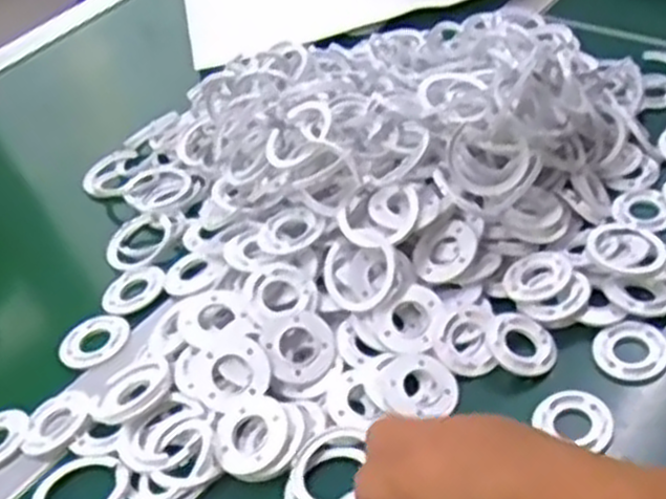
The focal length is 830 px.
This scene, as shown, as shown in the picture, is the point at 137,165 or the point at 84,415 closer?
the point at 84,415

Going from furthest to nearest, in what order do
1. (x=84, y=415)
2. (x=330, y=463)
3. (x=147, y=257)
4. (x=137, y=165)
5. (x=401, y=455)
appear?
(x=137, y=165), (x=147, y=257), (x=84, y=415), (x=330, y=463), (x=401, y=455)

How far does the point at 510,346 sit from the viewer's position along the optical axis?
495 mm

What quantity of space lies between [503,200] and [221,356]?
0.656ft

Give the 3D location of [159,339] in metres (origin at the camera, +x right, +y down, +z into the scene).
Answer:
(-0.106, 0.056, 0.540)

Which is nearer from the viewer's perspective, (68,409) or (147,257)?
(68,409)

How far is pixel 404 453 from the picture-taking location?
0.364m

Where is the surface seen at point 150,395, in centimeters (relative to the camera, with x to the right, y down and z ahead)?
(-10.5, 8.6, 50.6)

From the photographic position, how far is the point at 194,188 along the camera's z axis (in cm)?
67.1

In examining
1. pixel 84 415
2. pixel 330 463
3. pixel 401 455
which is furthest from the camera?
pixel 84 415

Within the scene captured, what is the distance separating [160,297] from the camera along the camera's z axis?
592 millimetres

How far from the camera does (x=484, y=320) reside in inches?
19.63

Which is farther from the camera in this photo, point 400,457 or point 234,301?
point 234,301

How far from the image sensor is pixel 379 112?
1.797ft

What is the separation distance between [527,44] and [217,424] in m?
0.354

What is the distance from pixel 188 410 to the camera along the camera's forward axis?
0.499 m

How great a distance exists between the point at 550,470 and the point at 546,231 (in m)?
0.229

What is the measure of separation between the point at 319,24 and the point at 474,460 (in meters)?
0.842

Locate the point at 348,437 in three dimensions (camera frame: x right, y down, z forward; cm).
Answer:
(0.9, 10.6, 46.6)

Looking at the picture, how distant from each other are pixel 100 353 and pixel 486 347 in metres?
0.251

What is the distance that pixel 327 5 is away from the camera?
108.3 centimetres

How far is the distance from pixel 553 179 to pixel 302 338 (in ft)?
0.678

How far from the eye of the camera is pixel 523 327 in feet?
1.622
